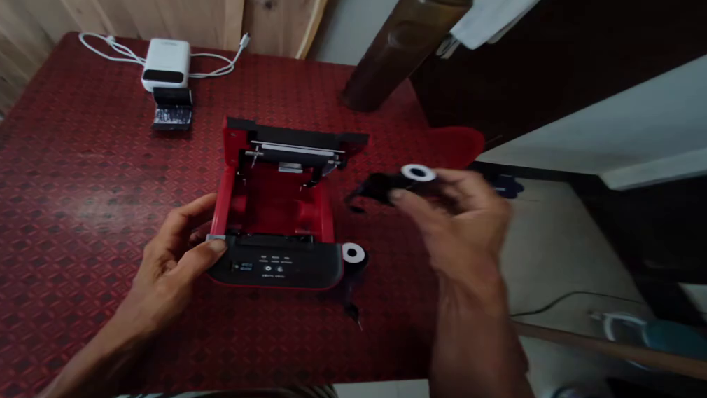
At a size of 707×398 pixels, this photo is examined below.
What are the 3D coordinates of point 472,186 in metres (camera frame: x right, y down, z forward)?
(0.103, -0.015, 0.276)

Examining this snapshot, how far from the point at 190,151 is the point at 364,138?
0.836 ft

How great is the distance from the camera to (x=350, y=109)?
18.86 inches

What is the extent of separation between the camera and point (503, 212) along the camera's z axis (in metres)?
0.27

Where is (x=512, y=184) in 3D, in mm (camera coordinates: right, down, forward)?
(947, -116, 2005)

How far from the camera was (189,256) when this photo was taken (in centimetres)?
13.2

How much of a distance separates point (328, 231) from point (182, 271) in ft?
0.47

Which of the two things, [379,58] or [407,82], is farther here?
[407,82]

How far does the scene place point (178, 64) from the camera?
0.30 metres

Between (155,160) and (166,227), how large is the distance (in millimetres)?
188

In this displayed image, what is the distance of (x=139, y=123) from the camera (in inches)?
10.25

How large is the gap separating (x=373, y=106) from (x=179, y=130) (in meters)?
0.37

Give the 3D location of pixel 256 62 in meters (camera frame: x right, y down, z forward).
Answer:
(-0.186, -0.370, 0.432)

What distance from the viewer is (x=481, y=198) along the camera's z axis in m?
0.27

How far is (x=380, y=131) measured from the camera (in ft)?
1.58

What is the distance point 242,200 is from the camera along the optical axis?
0.705 feet

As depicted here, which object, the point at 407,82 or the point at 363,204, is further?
the point at 407,82

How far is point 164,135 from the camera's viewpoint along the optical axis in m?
0.27

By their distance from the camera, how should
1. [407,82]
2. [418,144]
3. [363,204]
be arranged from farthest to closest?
[407,82] → [418,144] → [363,204]

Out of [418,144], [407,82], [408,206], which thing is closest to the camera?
[408,206]

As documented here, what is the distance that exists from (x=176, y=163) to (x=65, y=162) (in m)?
0.15

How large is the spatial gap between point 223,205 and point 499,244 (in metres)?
0.25
